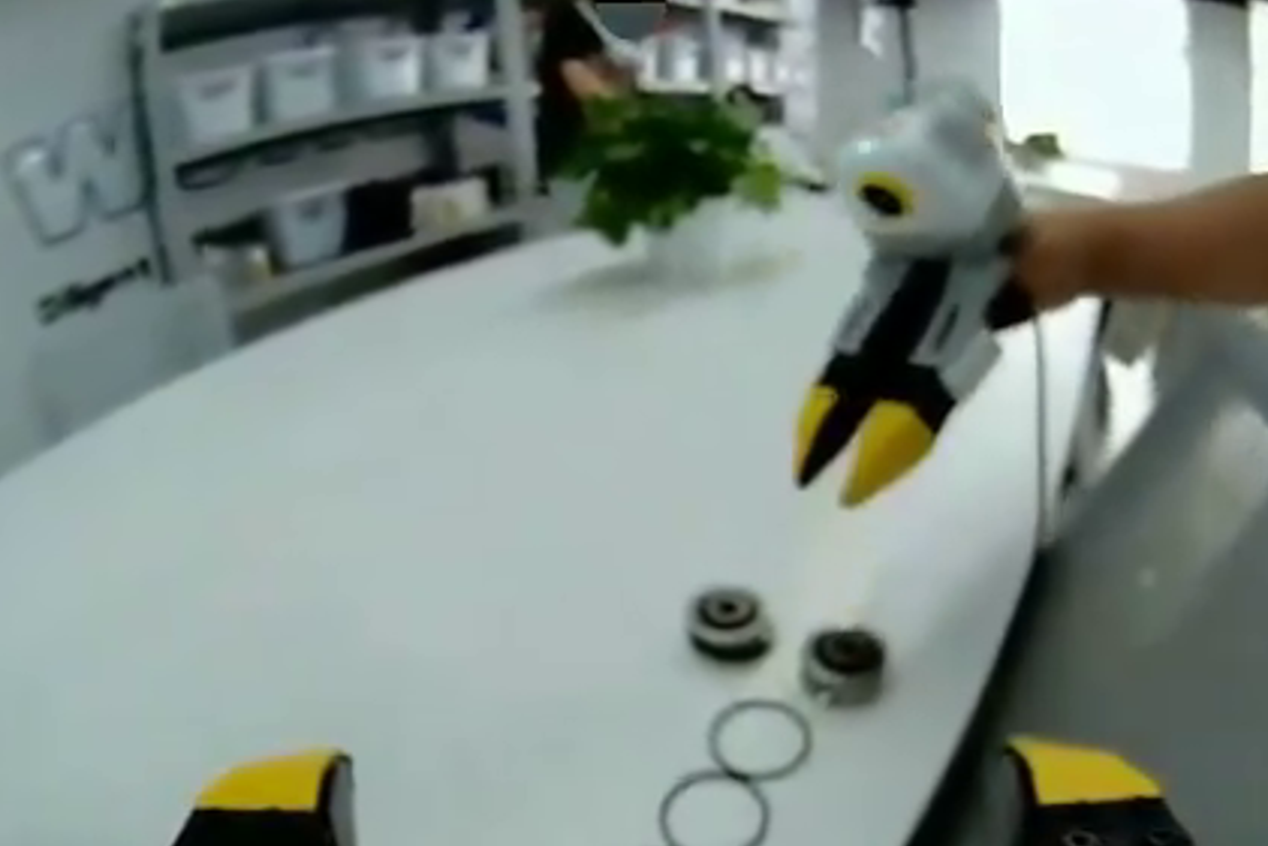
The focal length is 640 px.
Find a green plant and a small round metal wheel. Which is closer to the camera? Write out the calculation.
Green plant: at (658, 158), depth ≈ 83.2 cm
Small round metal wheel: at (733, 630), depth ≈ 30.4 cm
Compare the depths: 30.4 < 83.2
Closer to the camera: small round metal wheel
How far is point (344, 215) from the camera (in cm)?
212.2
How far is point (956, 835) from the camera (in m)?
0.222
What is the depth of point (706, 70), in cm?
320.2
